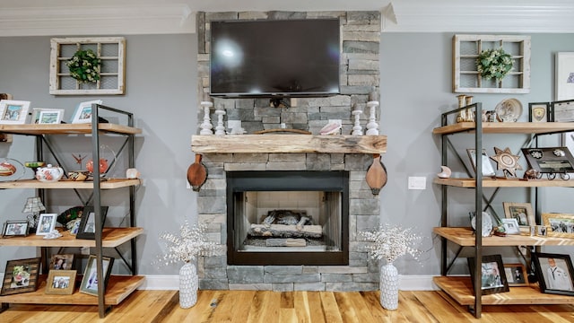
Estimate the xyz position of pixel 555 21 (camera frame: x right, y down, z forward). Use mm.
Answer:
(2408, -1250, 2367)

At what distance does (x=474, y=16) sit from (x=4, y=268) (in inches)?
193

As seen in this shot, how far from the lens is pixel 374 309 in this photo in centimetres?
207

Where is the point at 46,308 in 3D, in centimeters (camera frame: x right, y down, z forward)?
(-194, 118, 212)

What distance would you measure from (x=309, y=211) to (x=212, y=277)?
1.07m

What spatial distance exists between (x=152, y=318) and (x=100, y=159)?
137cm

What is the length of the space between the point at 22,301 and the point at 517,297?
384 cm

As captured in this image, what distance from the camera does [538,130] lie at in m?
2.17

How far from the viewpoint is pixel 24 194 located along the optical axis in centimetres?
248

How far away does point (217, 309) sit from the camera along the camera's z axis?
6.75ft

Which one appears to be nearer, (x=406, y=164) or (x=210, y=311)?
(x=210, y=311)

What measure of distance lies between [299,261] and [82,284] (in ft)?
5.80

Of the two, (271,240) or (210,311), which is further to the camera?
(271,240)

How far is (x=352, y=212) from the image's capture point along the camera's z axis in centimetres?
233

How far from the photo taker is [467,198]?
2404 millimetres

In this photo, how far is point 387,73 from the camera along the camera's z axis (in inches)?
94.2

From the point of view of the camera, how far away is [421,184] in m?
2.39

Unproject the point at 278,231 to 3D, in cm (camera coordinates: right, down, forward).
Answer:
(-8, 67, 250)

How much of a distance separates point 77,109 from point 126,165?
604 mm

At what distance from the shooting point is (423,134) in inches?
94.5
